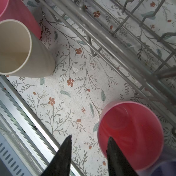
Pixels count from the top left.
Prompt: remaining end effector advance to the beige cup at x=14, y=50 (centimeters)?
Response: 14

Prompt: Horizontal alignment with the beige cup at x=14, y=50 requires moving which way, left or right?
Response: left

